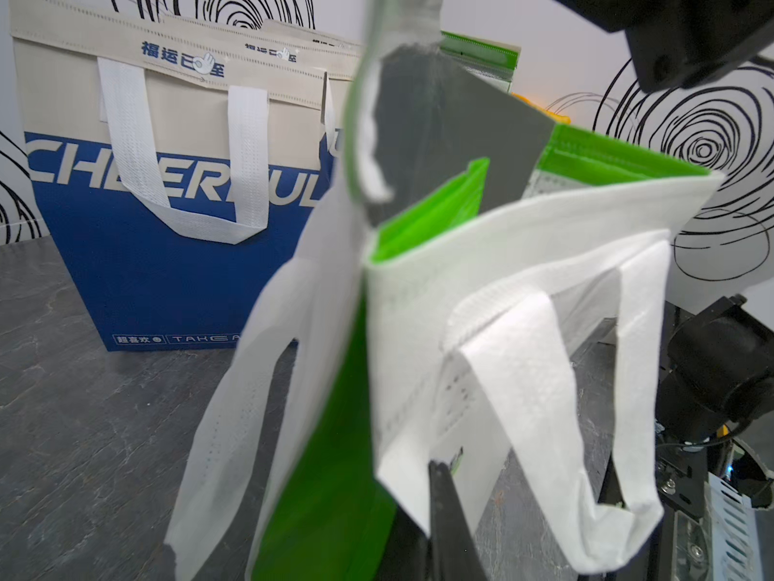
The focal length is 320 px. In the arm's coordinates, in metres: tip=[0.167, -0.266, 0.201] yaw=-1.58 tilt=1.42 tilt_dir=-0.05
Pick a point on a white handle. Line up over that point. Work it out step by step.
White handle: at (121, 77)
Spot straight below the gripper: (427, 477)
Error right in the picture ≈ -0.224 m
Error up in the picture ≈ 0.220 m
Picture right, in the arm's axes = (cos(yaw), sin(yaw)) = (cos(-1.58), sin(-1.58)) = (-0.009, -1.000)
Picture up, in the arm's axes = (-sin(yaw), cos(yaw)) = (1.000, -0.009)
Move = error right × picture right + error up × picture up = -0.224 × (-0.009, -1.000) + 0.220 × (1.000, -0.009) = (0.222, 0.222) m
Target = tip + move = (0.167, -0.266) + (0.222, 0.222) = (0.389, -0.044) m
Distance to move = √(0.222² + 0.222²) = 0.314 m
Lined up before moving (within 0.02 m)? 0.314 ≥ 0.02, so no
